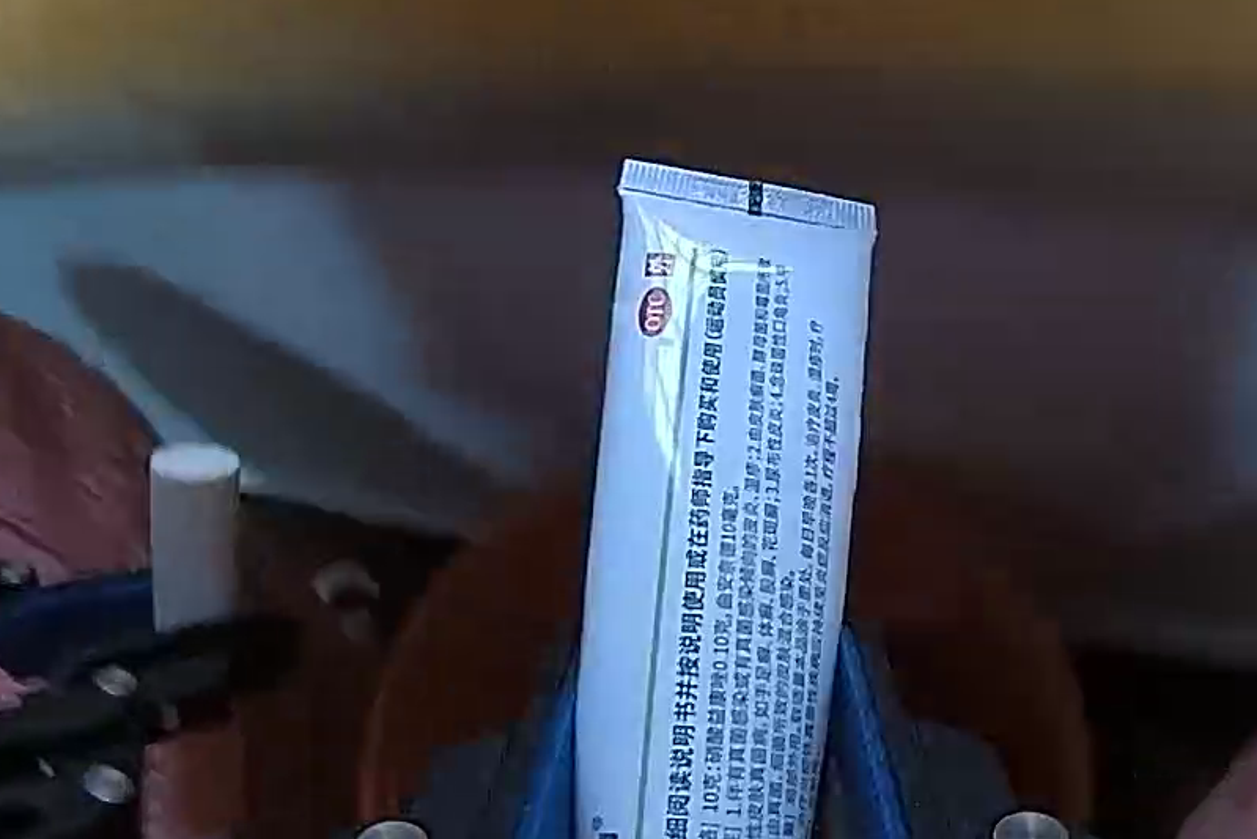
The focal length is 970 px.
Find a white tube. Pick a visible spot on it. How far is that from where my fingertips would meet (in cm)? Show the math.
Where the fingertips would meet: pixel (723, 693), depth ≈ 12.9 cm
White tube: pixel (737, 310), depth ≈ 10.9 cm
Ahead = object depth − fingertip depth = 10.9 − 12.9 = -2.0 cm
Right of the fingertips ≈ 0.1 cm
Down from the fingertips ≈ -5.0 cm
Total distance = √(ahead² + right² + down²) = √((-2.0)² + 0.1² + (-5.0)²) = 5.4 cm
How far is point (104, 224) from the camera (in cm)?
29.0
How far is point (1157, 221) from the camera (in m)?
0.150
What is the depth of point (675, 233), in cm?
11.0
